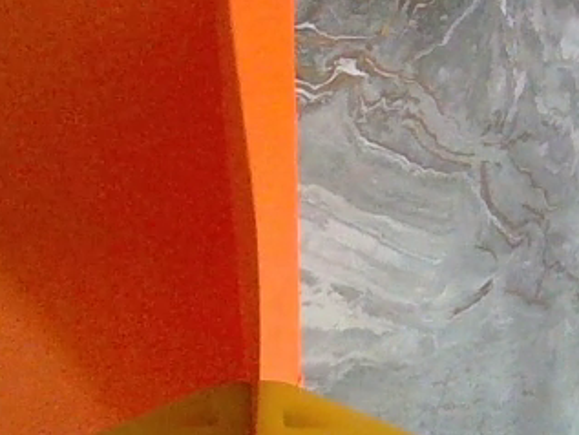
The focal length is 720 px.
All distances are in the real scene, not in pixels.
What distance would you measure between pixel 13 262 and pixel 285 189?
0.063 metres

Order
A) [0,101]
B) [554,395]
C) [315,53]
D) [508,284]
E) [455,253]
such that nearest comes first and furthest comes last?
[0,101]
[315,53]
[455,253]
[508,284]
[554,395]

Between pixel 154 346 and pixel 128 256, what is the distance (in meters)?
0.021

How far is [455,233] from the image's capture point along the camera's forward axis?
0.729 feet

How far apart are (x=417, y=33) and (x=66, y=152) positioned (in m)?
0.098

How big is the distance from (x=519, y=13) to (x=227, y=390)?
6.40 inches

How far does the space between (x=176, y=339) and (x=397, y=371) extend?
0.101 meters

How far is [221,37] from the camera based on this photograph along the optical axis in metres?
0.121

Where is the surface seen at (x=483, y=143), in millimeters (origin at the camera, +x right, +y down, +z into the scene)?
(57, -22, 216)

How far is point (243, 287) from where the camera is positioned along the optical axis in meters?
0.148

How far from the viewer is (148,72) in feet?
0.380

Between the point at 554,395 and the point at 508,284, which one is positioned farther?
the point at 554,395

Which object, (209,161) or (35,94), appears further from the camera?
(209,161)

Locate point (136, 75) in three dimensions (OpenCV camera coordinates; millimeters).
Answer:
(-25, -23, 114)

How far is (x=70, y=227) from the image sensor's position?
0.382 feet

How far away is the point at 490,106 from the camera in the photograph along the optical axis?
0.213 metres

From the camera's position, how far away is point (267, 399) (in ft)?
0.280

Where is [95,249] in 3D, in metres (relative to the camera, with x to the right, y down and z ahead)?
(-0.033, 0.005, 0.121)

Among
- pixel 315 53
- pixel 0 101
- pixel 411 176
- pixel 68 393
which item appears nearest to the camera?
pixel 0 101

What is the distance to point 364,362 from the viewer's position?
0.207 m

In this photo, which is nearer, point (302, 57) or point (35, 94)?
point (35, 94)

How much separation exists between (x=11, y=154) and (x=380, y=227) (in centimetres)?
10.8

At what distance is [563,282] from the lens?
30.6 centimetres
